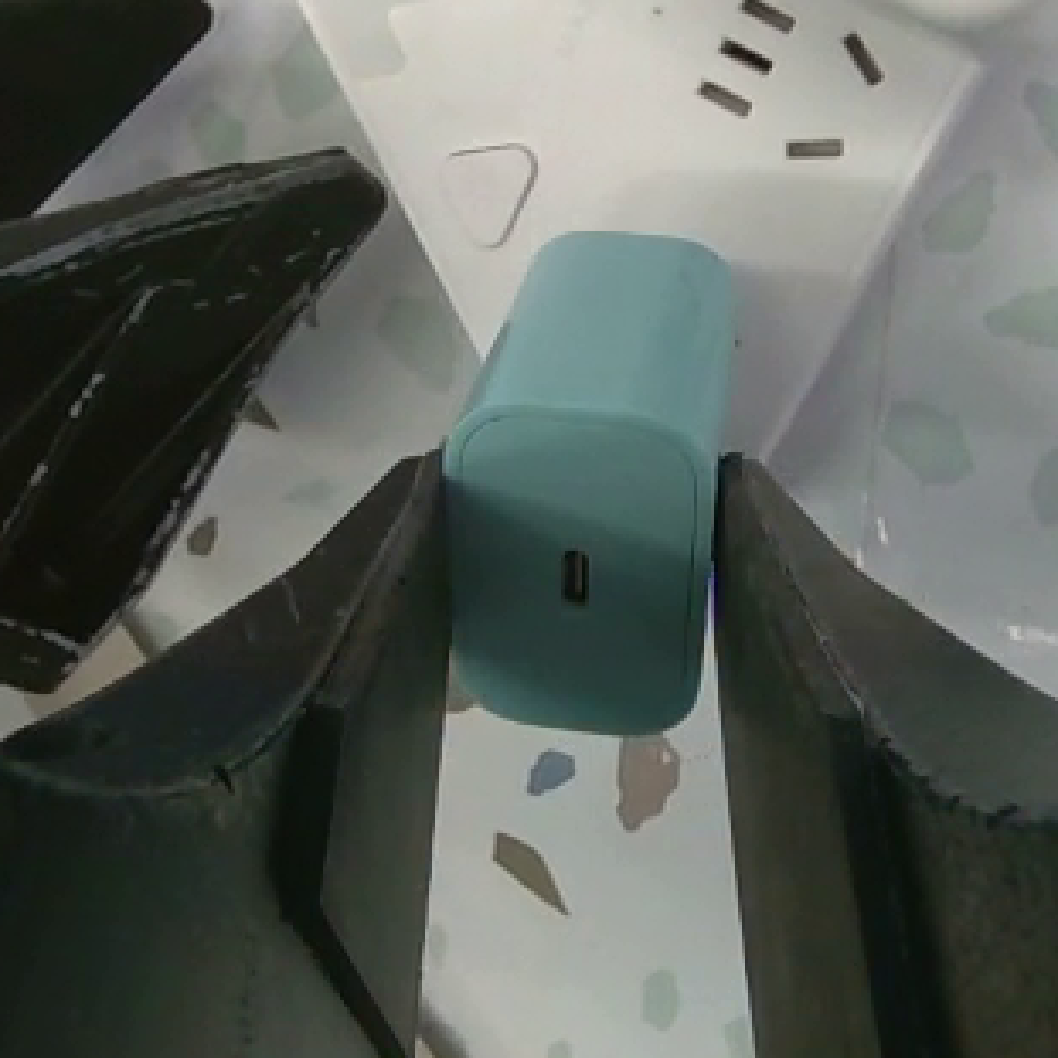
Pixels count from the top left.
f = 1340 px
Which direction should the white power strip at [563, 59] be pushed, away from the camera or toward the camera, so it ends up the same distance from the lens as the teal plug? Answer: Toward the camera
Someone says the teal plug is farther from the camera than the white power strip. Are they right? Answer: No
